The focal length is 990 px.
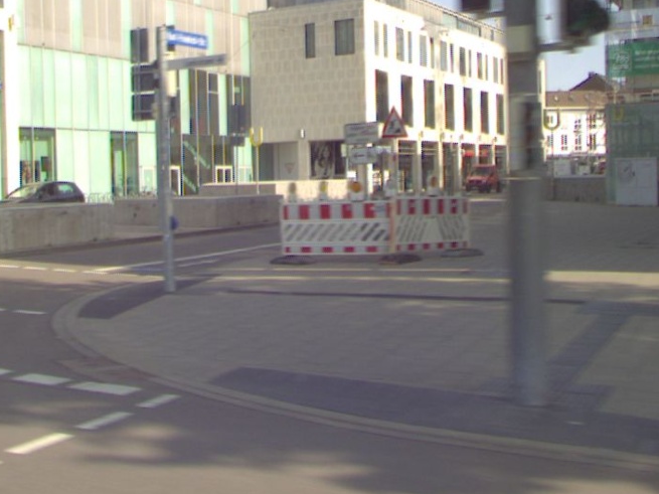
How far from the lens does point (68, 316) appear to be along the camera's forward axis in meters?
11.7

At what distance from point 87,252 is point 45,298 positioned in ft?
25.8

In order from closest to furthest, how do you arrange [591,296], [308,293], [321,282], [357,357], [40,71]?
[357,357], [591,296], [308,293], [321,282], [40,71]

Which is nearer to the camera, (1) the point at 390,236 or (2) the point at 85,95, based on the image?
(1) the point at 390,236

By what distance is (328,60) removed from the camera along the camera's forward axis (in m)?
73.8

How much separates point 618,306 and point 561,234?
1412cm

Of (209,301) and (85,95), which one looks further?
(85,95)

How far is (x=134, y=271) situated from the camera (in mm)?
17500

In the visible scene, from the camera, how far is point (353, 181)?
66.2 m

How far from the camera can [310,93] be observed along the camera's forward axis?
74.7 m

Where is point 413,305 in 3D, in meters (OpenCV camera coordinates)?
(0.95, 0.66, 12.00)

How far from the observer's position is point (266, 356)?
29.5ft

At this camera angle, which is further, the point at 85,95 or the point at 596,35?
the point at 85,95

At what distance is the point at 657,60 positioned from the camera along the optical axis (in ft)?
207

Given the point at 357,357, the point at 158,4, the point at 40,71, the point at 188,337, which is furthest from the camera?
the point at 158,4

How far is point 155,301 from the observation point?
12.8 meters

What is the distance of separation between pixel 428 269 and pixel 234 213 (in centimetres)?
1331

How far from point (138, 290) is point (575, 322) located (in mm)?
6380

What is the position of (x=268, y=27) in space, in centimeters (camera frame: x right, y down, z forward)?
(-488, -1641, 7590)

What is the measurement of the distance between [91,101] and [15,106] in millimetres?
10624

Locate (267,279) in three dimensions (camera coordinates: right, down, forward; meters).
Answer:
(-1.00, 0.47, 15.33)

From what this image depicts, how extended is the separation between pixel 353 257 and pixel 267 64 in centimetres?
5929

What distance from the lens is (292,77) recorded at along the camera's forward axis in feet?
247
